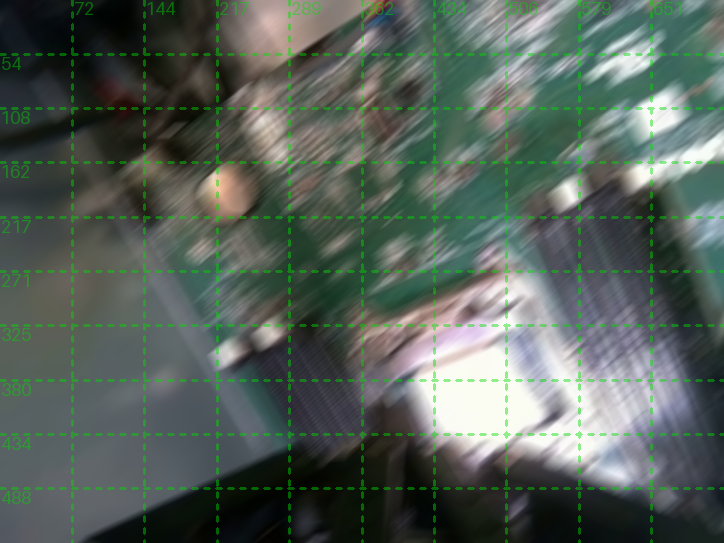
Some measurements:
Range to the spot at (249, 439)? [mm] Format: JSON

{"result_mm": 190}

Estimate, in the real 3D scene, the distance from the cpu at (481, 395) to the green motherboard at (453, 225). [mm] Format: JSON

{"result_mm": 66}

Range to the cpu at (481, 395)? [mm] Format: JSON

{"result_mm": 172}

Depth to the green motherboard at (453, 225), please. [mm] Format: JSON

{"result_mm": 164}

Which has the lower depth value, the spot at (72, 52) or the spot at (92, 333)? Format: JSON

{"result": "spot at (92, 333)"}

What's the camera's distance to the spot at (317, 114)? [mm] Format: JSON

{"result_mm": 162}

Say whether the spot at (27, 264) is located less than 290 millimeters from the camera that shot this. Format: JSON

{"result": true}

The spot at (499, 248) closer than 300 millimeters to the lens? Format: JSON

{"result": true}

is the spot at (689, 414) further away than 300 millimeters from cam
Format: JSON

{"result": false}

